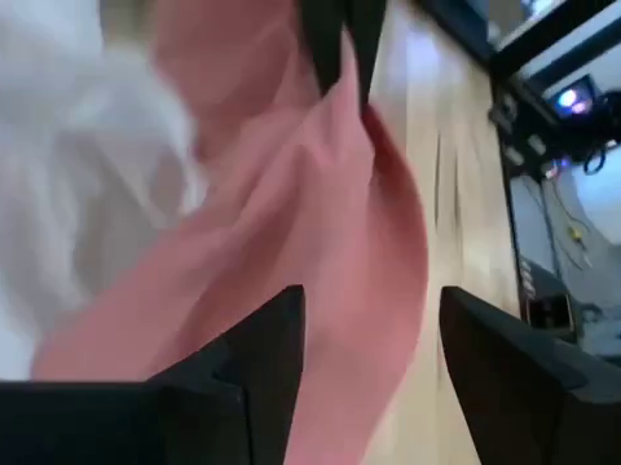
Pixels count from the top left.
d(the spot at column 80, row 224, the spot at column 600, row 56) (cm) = 325.1
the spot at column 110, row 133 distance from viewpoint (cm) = 20.5
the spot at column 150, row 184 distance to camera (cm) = 22.0
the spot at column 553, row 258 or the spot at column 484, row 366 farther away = spot at column 553, row 258
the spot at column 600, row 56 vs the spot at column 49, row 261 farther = spot at column 600, row 56
